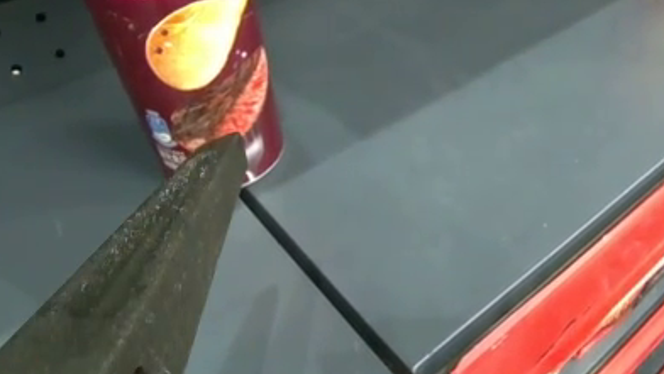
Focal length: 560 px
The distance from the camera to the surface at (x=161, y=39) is 21.7 centimeters.
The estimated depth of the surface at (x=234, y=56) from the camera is 23.1 centimeters.
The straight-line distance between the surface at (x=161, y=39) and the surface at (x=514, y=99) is 17.9 centimeters.
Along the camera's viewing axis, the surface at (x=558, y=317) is 21.2 centimeters out.
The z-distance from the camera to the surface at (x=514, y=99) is 29.3 centimeters.
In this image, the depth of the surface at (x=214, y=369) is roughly 20.5 centimeters.
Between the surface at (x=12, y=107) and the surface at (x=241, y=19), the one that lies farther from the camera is the surface at (x=12, y=107).
